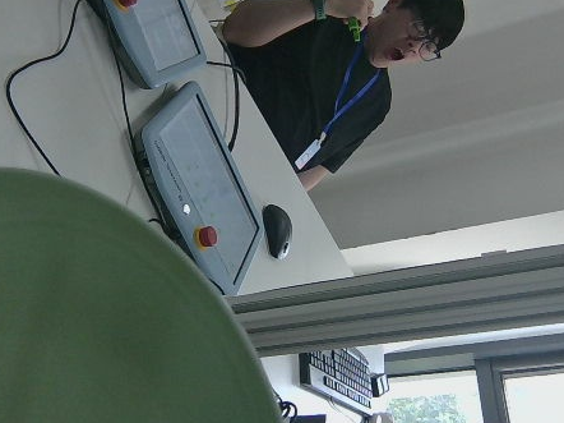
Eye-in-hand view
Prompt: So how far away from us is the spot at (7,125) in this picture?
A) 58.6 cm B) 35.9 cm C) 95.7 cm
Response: A

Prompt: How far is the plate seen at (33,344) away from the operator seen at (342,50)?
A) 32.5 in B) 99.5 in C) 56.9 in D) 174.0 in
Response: C

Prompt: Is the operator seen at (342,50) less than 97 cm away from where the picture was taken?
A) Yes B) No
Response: B

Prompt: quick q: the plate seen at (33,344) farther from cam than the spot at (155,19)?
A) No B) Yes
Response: A

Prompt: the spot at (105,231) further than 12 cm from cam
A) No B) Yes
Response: B

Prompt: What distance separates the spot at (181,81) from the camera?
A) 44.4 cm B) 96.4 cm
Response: B

